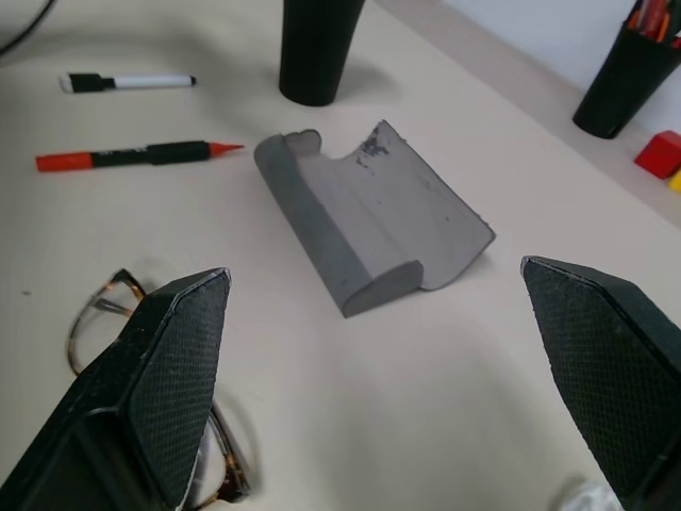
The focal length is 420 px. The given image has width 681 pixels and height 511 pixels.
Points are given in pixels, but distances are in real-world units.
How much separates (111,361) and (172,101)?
361 millimetres

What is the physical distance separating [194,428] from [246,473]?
123 millimetres

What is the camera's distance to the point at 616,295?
0.233ft

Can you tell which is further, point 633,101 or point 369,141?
point 633,101

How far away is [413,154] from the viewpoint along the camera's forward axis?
32.2cm

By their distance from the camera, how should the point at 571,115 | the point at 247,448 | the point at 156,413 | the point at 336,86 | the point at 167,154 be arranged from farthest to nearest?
the point at 571,115 > the point at 336,86 > the point at 167,154 > the point at 247,448 > the point at 156,413

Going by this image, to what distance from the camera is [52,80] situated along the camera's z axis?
354mm

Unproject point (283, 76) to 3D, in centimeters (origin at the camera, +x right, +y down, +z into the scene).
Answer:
(-5.0, -17.0, 39.6)

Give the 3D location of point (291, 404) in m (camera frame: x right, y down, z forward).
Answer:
(-0.022, 0.073, 0.206)

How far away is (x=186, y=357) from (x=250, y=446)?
134mm

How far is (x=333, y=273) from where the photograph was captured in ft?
0.836

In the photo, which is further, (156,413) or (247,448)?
(247,448)

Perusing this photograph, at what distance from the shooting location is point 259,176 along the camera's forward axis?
0.323 meters

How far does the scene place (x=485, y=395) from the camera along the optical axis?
0.230 metres

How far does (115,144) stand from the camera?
0.316 metres

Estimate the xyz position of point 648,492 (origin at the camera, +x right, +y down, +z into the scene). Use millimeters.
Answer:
(47, 36, 63)

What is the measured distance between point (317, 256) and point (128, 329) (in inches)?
7.93

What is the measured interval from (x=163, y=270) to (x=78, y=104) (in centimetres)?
19.8

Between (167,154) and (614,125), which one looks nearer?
(167,154)

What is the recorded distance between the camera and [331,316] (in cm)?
24.7

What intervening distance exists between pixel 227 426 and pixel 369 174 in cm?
22.2

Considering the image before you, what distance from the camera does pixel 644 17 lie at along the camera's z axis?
451mm

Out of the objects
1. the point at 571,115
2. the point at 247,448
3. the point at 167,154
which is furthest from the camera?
the point at 571,115
